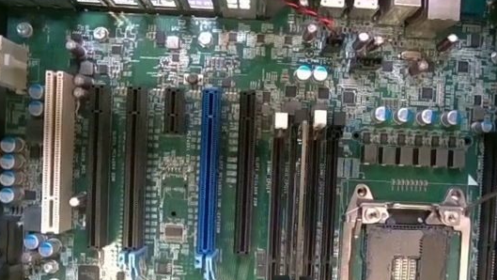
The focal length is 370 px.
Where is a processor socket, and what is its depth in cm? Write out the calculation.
Pixel: (402, 264)
Edges: (339, 257), (468, 263)
Apparent size = √((468 − 339)² + (263 − 257)²) = 129 px
Actual size ≈ 7.7 cm
Distance from the camera = focal length × actual size ÷ apparent size = 370 × 7.7 ÷ 129 = 22.1 cm
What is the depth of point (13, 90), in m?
0.204
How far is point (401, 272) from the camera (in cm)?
21.5
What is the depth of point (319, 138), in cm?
20.8
